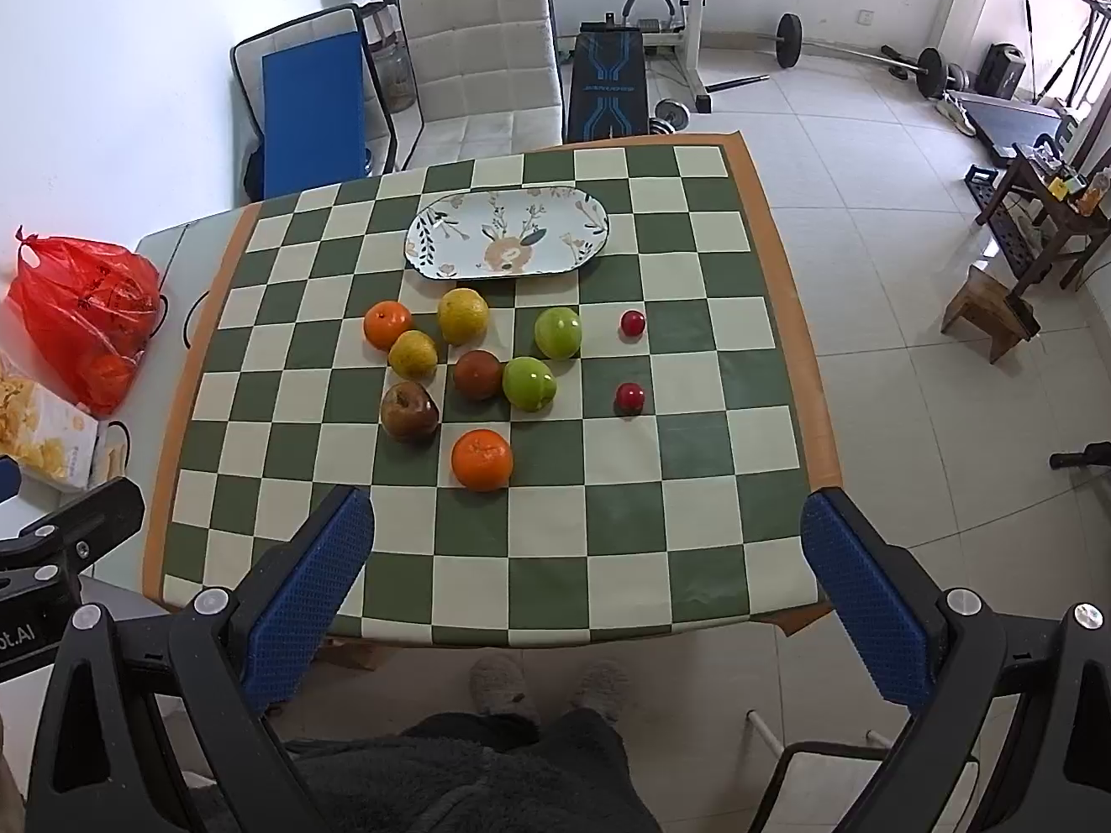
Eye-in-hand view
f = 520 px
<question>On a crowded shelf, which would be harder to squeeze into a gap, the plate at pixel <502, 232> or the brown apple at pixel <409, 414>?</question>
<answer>the plate</answer>
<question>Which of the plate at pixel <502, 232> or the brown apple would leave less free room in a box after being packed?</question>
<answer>the plate</answer>
